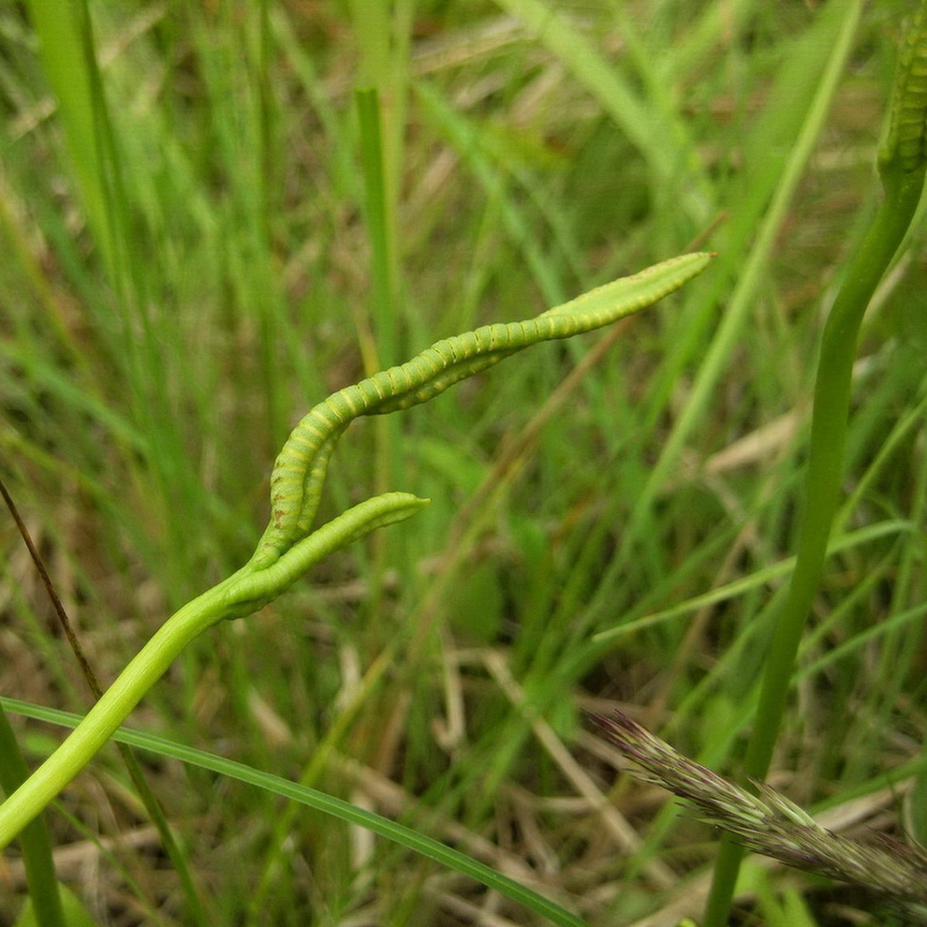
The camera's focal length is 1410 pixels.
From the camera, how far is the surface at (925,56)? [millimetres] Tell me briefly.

The surface at (925,56) lies at roughly 91 millimetres from the camera.

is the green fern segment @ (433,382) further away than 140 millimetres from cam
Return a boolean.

false

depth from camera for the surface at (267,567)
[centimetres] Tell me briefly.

Seen from the camera, the surface at (267,567) lies at a depth of 9.4 centimetres.

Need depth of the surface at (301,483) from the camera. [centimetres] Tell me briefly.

The distance between the lens and the surface at (301,483) is 9.4 centimetres.

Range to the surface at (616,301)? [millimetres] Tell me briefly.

The surface at (616,301) sits 102 millimetres from the camera.

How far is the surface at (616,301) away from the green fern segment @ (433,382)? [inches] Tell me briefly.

Going straight from the surface at (616,301) to the green fern segment @ (433,382) covers 0.6 inches.

